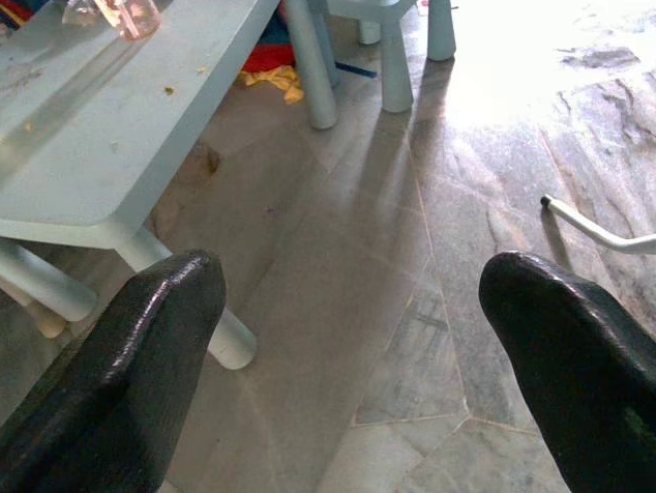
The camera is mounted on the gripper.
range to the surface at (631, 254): 747 mm
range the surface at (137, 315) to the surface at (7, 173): 631 mm
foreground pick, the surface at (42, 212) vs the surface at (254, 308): The surface at (42, 212)
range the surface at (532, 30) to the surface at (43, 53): 1127 mm
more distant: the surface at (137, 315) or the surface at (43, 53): The surface at (43, 53)
